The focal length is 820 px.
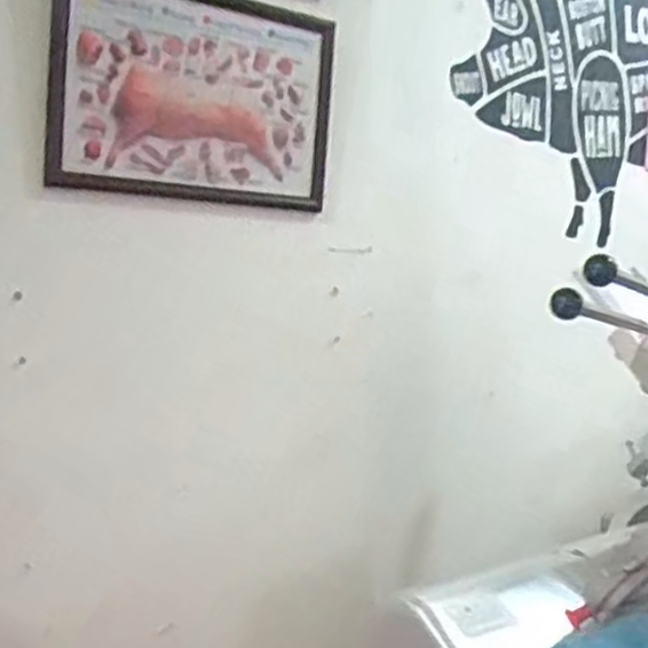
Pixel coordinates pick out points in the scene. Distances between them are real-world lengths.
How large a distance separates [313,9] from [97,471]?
1.979 feet

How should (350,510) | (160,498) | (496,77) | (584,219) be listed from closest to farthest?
(160,498), (350,510), (496,77), (584,219)

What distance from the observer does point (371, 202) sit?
1.11 m

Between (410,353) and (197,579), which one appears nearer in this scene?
(197,579)

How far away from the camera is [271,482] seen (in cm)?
106.6

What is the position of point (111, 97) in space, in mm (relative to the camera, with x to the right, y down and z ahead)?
(-228, -243, 880)

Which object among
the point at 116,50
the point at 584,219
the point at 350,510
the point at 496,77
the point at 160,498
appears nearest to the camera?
the point at 116,50

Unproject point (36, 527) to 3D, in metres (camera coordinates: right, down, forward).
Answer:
(-0.309, 0.218, 0.890)

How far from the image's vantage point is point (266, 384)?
3.421 feet

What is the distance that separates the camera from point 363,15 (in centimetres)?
107.6

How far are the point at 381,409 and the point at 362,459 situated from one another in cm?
7.4

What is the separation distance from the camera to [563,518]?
4.591 ft

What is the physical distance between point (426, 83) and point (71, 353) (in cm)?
65.8

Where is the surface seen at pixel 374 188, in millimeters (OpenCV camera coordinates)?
(70, -186, 1124)

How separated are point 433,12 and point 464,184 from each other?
0.27m

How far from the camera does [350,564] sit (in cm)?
113.7

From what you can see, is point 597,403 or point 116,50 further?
point 597,403

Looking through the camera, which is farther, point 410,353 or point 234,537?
point 410,353

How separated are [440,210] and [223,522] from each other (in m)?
0.55

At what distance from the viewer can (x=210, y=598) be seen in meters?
1.03

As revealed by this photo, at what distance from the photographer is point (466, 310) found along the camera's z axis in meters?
1.36

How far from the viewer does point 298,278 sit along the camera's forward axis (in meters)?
1.05

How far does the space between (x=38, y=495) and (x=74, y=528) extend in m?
0.06
